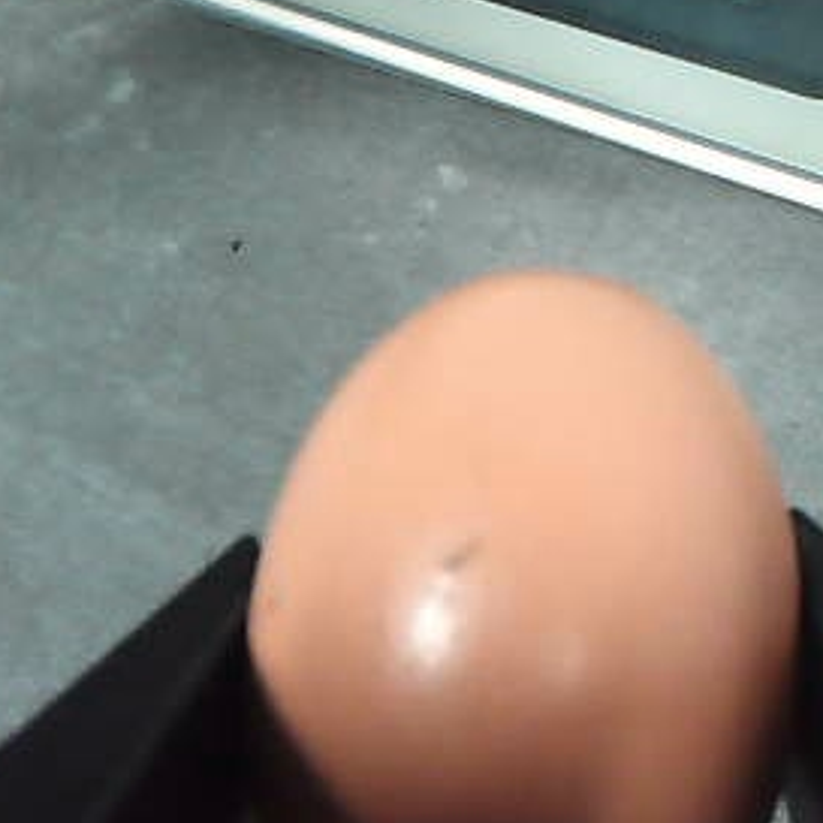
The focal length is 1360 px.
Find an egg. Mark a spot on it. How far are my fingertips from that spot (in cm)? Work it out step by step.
Where the fingertips would meet: pixel (526, 569), depth ≈ 12.3 cm
Egg: pixel (529, 592), depth ≈ 8.8 cm
Ahead = object depth - fingertip depth = 8.8 - 12.3 = -3.5 cm
Right of the fingertips ≈ 0.0 cm
Down from the fingertips ≈ -0.7 cm
Total distance = √(ahead² + right² + down²) = √((-3.5)² + 0.0² + (-0.7)²) = 3.6 cm
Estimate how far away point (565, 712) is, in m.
0.086
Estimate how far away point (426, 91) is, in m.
0.422
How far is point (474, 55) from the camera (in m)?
0.378
